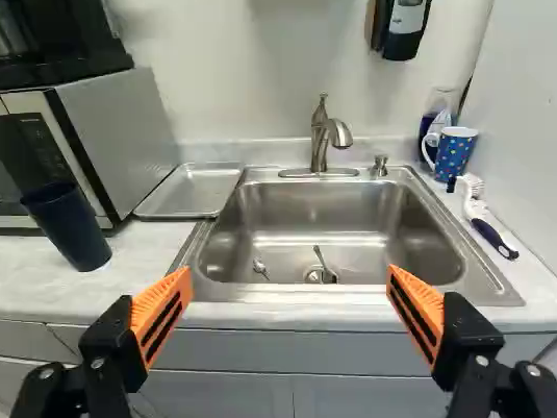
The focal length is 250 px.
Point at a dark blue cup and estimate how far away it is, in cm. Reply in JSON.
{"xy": [68, 229], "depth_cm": 43.4}
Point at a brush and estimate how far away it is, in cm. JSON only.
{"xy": [486, 225], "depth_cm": 51.8}
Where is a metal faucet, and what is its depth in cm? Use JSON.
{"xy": [322, 140], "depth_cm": 70.1}
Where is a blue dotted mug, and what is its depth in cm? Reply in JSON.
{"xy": [454, 150], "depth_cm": 65.9}
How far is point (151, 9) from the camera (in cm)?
67.0
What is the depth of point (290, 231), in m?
0.848
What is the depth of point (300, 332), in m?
0.417
